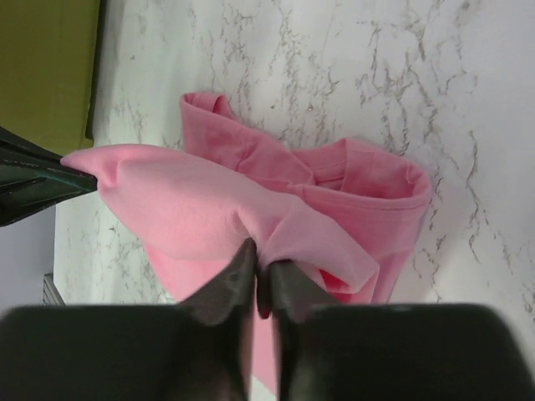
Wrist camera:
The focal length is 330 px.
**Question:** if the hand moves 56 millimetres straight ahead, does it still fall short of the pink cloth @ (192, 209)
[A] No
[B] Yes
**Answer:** [A] No

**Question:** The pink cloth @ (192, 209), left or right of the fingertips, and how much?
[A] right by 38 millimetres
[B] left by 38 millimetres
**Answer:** [B] left by 38 millimetres

